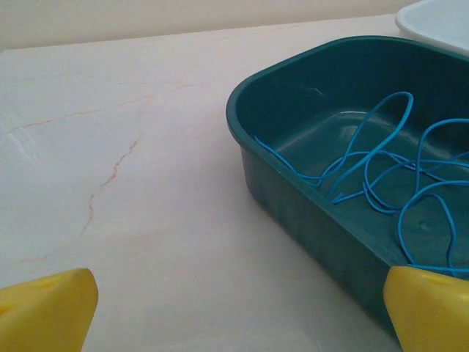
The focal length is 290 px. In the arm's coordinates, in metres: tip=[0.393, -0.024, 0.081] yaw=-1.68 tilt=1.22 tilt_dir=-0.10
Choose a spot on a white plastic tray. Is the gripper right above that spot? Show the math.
White plastic tray: at (435, 22)
Where the gripper would land: (244, 339)
Gap right in the image ≈ 0.189 m
Gap up in the image ≈ 0.257 m
Image right, in the arm's axes = (cos(yaw), sin(yaw)) = (cos(-1.68), sin(-1.68)) = (-0.109, -0.994)
Image up, in the arm's axes = (-sin(yaw), cos(yaw)) = (0.994, -0.109)
Move = gap right × image right + gap up × image up = 0.189 × (-0.109, -0.994) + 0.257 × (0.994, -0.109) = (0.235, -0.216) m
Target = tip + move = (0.393, -0.024) + (0.235, -0.216) = (0.628, -0.240) m
Length of the move = √(0.235² + (-0.216)²) = 0.319 m
Lined up (within 0.02 m)? 0.319 ≥ 0.02, so no
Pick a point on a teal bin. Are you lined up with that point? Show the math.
Teal bin: at (303, 105)
Where the gripper would land: (244, 339)
Gap right in the image ≈ 0.049 m
Gap up in the image ≈ 0.152 m
Image right, in the arm's axes = (cos(yaw), sin(yaw)) = (cos(-1.68), sin(-1.68)) = (-0.109, -0.994)
Image up, in the arm's axes = (-sin(yaw), cos(yaw)) = (0.994, -0.109)
Move = gap right × image right + gap up × image up = 0.049 × (-0.109, -0.994) + 0.152 × (0.994, -0.109) = (0.146, -0.065) m
Target = tip + move = (0.393, -0.024) + (0.146, -0.065) = (0.539, -0.089) m
Length of the move = √(0.146² + (-0.065)²) = 0.160 m
Lined up (within 0.02 m)? 0.160 ≥ 0.02, so no
